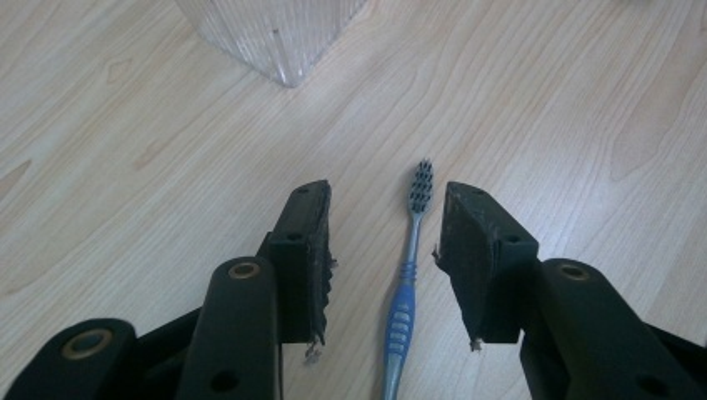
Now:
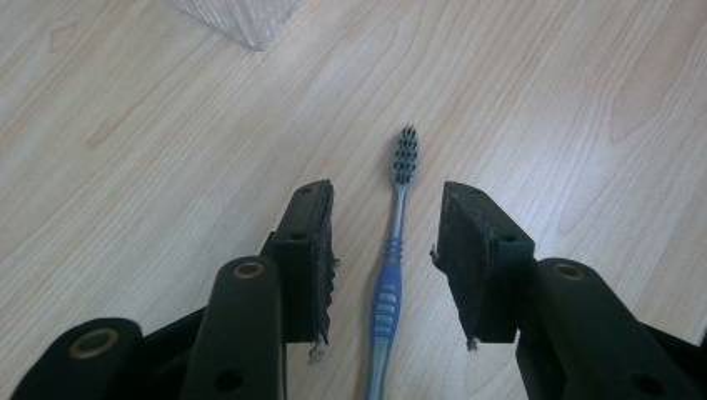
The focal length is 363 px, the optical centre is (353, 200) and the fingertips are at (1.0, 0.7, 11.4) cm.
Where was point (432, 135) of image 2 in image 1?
[446, 169]
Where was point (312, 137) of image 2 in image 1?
[336, 166]
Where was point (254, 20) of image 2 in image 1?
[289, 61]
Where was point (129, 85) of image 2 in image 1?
[174, 114]
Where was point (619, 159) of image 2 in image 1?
[619, 197]
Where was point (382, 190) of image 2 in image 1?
[399, 218]
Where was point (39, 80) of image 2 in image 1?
[96, 107]
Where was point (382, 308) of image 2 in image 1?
[397, 327]
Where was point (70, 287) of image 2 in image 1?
[110, 294]
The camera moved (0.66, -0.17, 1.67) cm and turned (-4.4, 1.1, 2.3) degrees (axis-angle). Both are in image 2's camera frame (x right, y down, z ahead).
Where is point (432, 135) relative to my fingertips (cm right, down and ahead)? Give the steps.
Same point in image 1: (446, 169)
Lens distortion: small
Without the rotation = (446, 169) rotated by (4.4, -1.1, -2.3) degrees = (438, 137)
Parallax in x = 438 − 432 = 6 px, too small to triangulate
Depth ≈ 18.9 cm
Right of the camera = (x − centre x) × depth ÷ focal length = (432 − 353) × 18.9 ÷ 363 = 4.1 cm
Down from the camera = (y − centre y) × depth ÷ focal length = (135 − 200) × 18.9 ÷ 363 = -3.4 cm
From the fingertips = (right, down, depth) − fingertips = (4.1, -3.4, 18.9) − (1.0, 0.7, 11.4) = (3.1, -4.1, 7.5) cm
If I closed now, would that point be between the fingertips? no
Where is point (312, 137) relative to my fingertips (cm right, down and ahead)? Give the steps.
Same point in image 1: (336, 166)
Lens distortion: small
Without the rotation = (336, 166) rotated by (4.4, -1.1, -2.3) degrees = (327, 138)
Parallax in x = 327 − 312 = 15 px
Pixels from centre = 327 − 353 = -26 px
Depth = (focal length × move right − pixels from centre × move ahead) ÷ parallax = (363 × 0.66 − (-26) × 1.67) ÷ 15 = (239.58 − (-43.42)) ÷ 15 = 283 ÷ 15 = 18.9 cm
Right of the camera = (x − centre x) × depth ÷ focal length = (312 − 353) × 18.9 ÷ 363 = -2.1 cm
Down from the camera = (y − centre y) × depth ÷ focal length = (137 − 200) × 18.9 ÷ 363 = -3.3 cm
From the fingertips = (right, down, depth) − fingertips = (-2.1, -3.3, 18.9) − (1.0, 0.7, 11.4) = (-3.1, -4.0, 7.5) cm
If I closed now, would that point be between the fingertips? no
